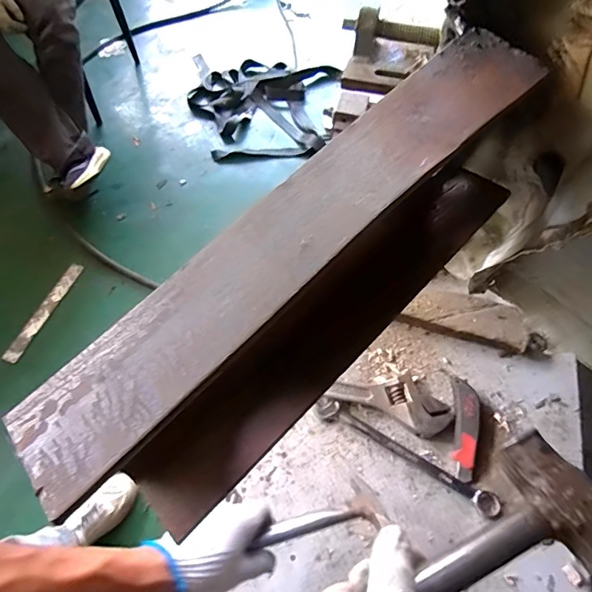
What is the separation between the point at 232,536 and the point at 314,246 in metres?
0.40

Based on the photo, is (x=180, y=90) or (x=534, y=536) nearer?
(x=534, y=536)

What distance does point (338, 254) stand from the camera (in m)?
0.17

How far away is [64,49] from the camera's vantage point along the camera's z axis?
4.767 ft

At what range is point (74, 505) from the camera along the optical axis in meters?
0.14

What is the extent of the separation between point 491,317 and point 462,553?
495mm

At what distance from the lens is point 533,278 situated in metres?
0.36

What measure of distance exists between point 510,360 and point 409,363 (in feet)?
0.55

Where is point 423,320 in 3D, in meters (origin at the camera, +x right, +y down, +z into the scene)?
(0.213, 0.040, 0.755)

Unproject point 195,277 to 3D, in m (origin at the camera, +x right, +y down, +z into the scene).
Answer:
(-0.039, -0.007, 0.178)

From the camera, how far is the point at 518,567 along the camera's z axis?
23.18 inches

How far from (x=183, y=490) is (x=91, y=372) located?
0.10 metres

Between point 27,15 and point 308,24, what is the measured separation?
1418 mm

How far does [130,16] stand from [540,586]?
2.75 meters

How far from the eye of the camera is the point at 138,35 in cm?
231.4

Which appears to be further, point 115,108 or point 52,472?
point 115,108

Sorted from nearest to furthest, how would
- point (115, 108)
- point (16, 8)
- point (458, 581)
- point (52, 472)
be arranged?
point (52, 472), point (458, 581), point (16, 8), point (115, 108)

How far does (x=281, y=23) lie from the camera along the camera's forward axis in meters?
2.47

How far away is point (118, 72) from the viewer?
6.786 ft

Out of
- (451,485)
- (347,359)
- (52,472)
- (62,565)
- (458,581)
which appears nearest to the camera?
(52,472)

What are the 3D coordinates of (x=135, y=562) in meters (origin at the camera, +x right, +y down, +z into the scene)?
(-0.146, 0.242, 0.411)

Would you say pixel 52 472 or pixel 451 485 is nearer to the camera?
pixel 52 472

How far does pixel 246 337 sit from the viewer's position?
159 millimetres
